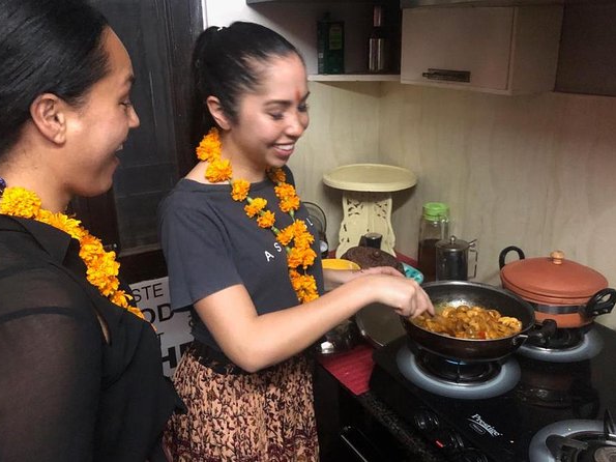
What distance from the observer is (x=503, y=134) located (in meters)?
1.41

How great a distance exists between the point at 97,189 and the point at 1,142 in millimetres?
135

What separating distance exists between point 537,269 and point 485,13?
1.86 feet

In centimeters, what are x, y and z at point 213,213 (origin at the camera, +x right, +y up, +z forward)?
(-17, 3, 97)

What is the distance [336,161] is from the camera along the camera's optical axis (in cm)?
181

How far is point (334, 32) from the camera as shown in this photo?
1601mm

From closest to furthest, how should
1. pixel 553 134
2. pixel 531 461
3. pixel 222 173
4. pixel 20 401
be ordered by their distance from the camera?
pixel 20 401 → pixel 531 461 → pixel 222 173 → pixel 553 134

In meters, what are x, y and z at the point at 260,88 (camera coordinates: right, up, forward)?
(-0.09, 0.25, 0.96)

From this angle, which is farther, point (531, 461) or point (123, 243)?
point (123, 243)

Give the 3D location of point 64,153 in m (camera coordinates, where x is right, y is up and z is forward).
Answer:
(-0.30, 0.10, 0.66)

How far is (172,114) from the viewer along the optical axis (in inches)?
59.6

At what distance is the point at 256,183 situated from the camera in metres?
1.09

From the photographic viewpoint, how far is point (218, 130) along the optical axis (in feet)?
3.53

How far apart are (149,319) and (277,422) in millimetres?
653

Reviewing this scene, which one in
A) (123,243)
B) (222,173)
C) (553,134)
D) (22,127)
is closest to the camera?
(22,127)

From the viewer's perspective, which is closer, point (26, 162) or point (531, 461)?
point (26, 162)

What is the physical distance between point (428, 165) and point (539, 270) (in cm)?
63

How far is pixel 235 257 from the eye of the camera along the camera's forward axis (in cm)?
98

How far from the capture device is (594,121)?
1.19m

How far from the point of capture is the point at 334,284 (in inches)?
49.5

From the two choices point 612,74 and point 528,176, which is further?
point 528,176

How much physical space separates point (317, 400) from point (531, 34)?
0.98 meters

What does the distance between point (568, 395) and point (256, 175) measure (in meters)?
0.73
